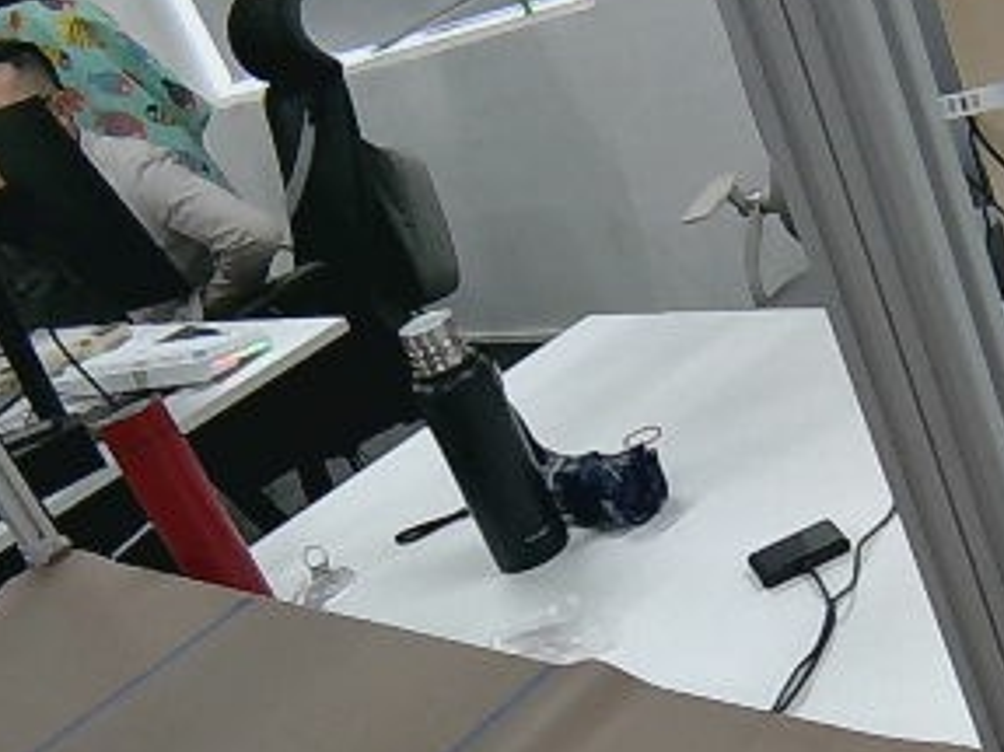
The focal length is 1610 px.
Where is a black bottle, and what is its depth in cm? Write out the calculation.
Location: (453, 382)
Edges: (423, 317), (540, 560)
Apparent size = √((540 - 423)² + (560 - 317)²) = 270 px
Real size ≈ 23.1 cm
Distance from the camera = focal length · real size / apparent size = 1610 · 23.1 / 270 = 137.7 cm
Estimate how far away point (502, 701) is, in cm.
100.1
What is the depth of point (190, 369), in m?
2.381
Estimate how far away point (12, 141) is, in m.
2.154
